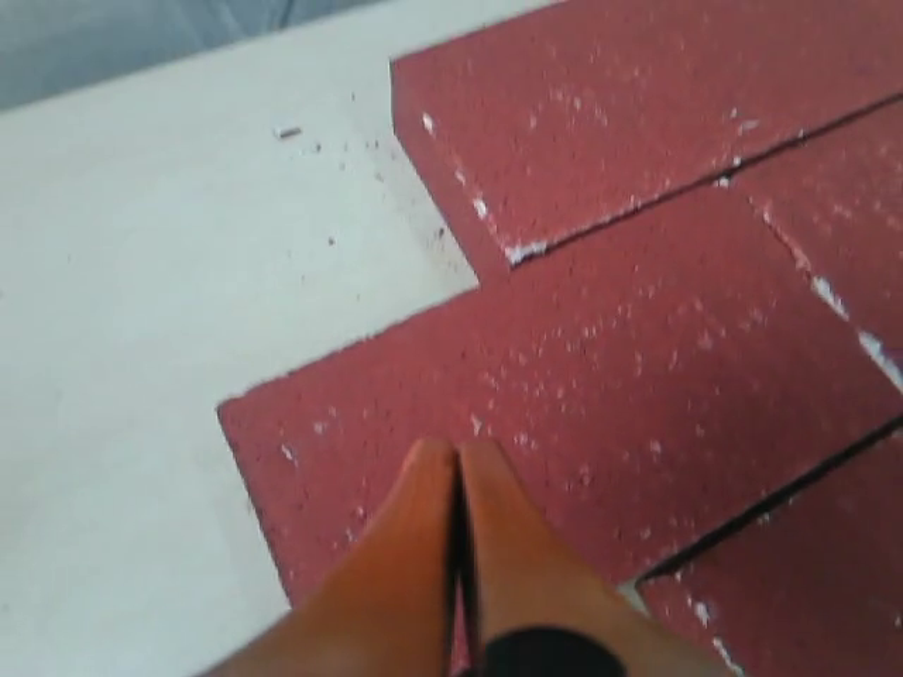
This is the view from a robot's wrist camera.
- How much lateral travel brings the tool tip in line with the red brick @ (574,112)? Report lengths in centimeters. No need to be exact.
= 6 right
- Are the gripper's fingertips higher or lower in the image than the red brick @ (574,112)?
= lower
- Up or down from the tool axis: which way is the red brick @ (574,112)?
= up
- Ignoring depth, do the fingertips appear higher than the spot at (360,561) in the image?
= yes
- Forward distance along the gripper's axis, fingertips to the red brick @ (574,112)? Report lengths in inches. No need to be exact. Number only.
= 10
